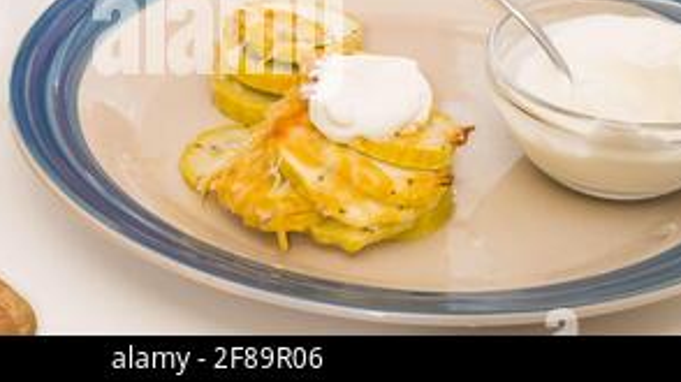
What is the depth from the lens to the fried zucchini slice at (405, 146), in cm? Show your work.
Edge pixels: (348, 145), (473, 127)
Real span across the line of sight ≈ 4.2 cm
Span in pixels = √((473 − 348)² + (145 − 127)²) = 126 px
Focal length ≈ 2640 px
Distance = focal length × real span ÷ span in pixels = 2640 × 4.2 ÷ 126 = 88.0 cm
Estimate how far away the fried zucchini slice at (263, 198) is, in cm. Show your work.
Edge pixels: (236, 154), (303, 233)
Real span across the line of sight ≈ 3.4 cm
Span in pixels = √((303 − 236)² + (233 − 154)²) = 104 px
Distance = focal length × real span ÷ span in pixels = 2640 × 3.4 ÷ 104 = 86.3 cm
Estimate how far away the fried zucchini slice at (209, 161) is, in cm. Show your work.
Edge pixels: (240, 125), (188, 186)
Real span across the line of sight ≈ 2.8 cm
Span in pixels = √((240 − 188)² + (186 − 125)²) = 80 px
Distance = focal length × real span ÷ span in pixels = 2640 × 2.8 ÷ 80 = 92.4 cm
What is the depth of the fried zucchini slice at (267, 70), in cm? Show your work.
Edge pixels: (221, 56), (299, 82)
Real span across the line of sight ≈ 2.9 cm
Span in pixels = √((299 − 221)² + (82 − 56)²) = 82 px
Distance = focal length × real span ÷ span in pixels = 2640 × 2.9 ÷ 82 = 93.4 cm
